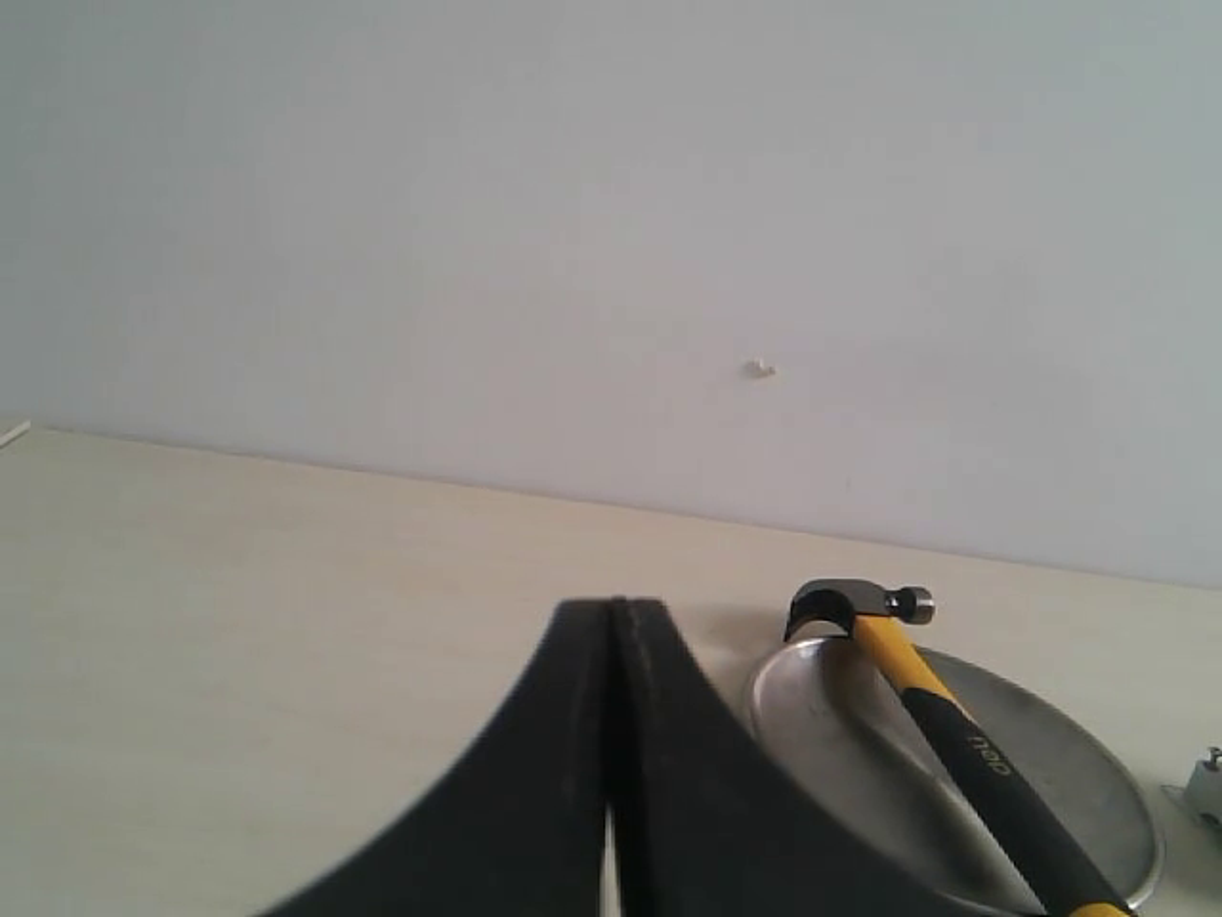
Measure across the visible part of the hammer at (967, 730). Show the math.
Physical size ≈ 19.9 cm
Edge pixels: (822, 579), (1085, 853)
Size in pixels = √((1085 - 822)² + (853 - 579)²) = 380 px
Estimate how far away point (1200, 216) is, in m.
0.637
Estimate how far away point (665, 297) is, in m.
0.651
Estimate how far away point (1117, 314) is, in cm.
66.2
